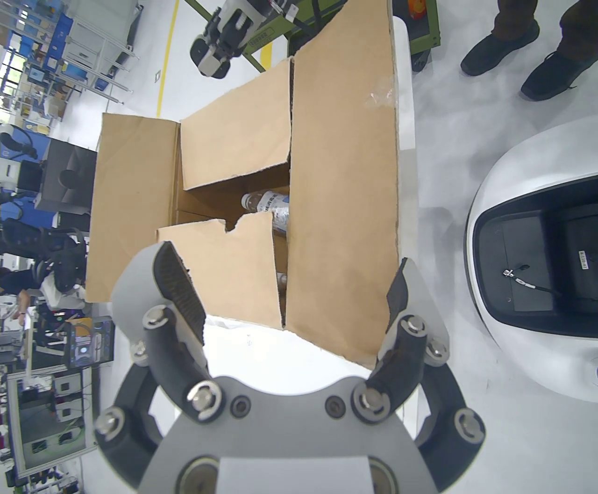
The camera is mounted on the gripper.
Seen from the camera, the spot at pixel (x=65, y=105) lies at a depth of 4.53 meters.
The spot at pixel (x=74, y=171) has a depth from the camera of 2.67 meters.
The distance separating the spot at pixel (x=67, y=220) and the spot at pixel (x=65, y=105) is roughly 4.04 meters.
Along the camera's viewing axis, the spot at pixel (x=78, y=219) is 2.82 meters out.
